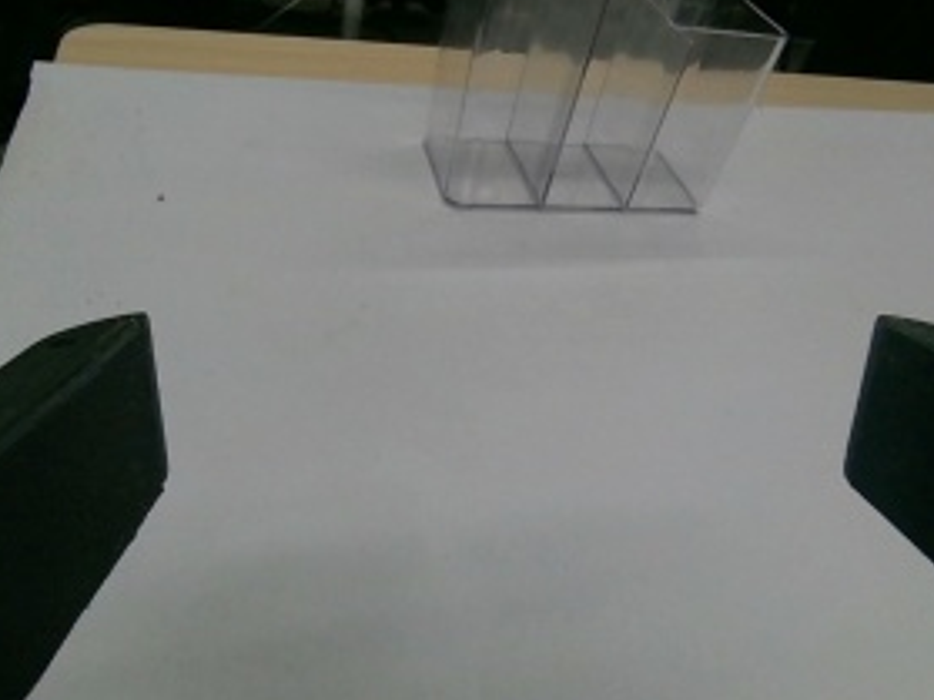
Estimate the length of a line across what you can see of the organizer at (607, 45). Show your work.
True span ≈ 13.2 cm
Edges: (439, 66), (764, 79)
Span in the image = sqrt((764 - 439)^2 + (79 - 66)^2) = 325 px
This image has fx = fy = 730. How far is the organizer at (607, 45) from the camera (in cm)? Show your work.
Distance from the camera = focal length * true span / span in the image = 730 * 13.2 / 325 = 29.6 cm
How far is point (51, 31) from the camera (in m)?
1.468
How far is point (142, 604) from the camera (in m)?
0.167
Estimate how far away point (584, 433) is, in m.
0.232
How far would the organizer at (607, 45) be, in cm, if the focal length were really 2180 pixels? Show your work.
Distance from the camera = focal length * true span / span in the image = 2180 * 13.2 / 325 = 88.5 cm
